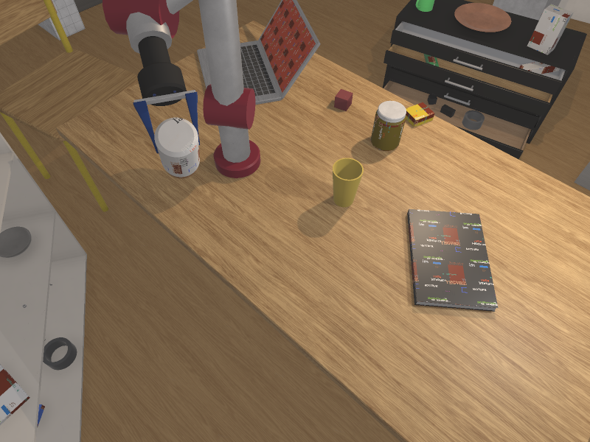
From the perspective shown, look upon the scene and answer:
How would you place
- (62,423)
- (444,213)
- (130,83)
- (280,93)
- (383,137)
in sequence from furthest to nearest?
(130,83) → (62,423) → (280,93) → (383,137) → (444,213)

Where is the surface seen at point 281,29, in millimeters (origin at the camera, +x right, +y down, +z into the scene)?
(-43, -601, 1374)

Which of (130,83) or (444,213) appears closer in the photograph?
(444,213)

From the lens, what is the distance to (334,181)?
1.02m

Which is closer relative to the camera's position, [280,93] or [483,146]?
[483,146]

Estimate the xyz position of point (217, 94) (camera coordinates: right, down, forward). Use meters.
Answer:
(-0.169, -0.277, 0.961)

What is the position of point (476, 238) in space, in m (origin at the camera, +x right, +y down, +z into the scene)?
(0.415, 0.040, 1.006)

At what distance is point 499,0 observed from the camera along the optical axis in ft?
7.71

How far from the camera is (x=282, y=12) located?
4.549 ft

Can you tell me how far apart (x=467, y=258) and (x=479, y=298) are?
0.318 feet

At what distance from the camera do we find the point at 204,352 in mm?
1598

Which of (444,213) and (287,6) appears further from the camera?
(287,6)

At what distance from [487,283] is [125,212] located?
157.9 centimetres

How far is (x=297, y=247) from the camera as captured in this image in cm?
100.9

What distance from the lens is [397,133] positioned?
45.00 inches

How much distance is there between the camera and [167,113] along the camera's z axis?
1283mm

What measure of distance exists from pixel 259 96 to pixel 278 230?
48.3 cm

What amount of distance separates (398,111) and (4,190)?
112.2 cm

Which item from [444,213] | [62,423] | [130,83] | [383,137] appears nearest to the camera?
[444,213]

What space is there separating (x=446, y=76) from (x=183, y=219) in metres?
1.57

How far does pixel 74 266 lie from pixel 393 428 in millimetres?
1492

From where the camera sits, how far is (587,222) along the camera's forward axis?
1057 mm

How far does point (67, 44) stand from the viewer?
1887 millimetres
